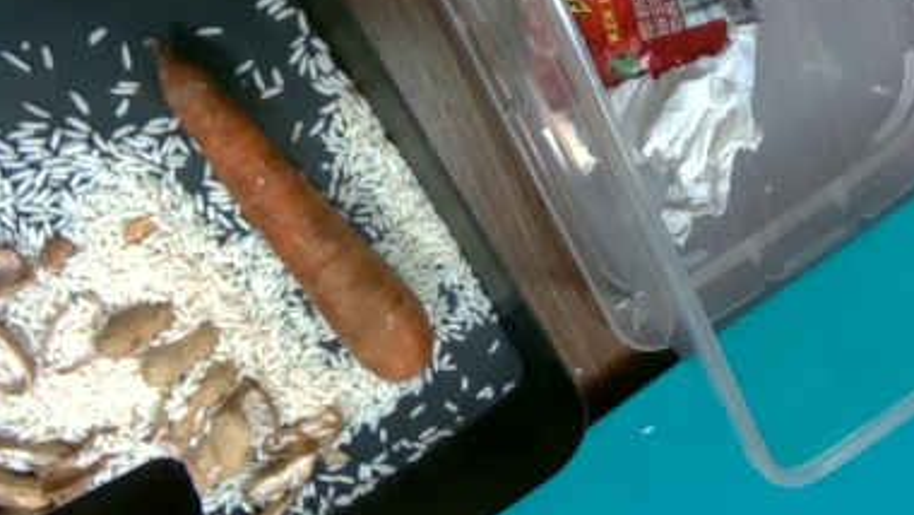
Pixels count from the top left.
What's the minimum gripper opening that fits around the carrot near (x=357, y=287)? I need it in cm. No need to be exact. 2 cm.
What distance separates the carrot near (x=357, y=287) from the camera? I need it in cm. No need to be exact. 24 cm.
real length of the carrot near (x=357, y=287)? I need it in cm. No need to be exact. 13 cm.
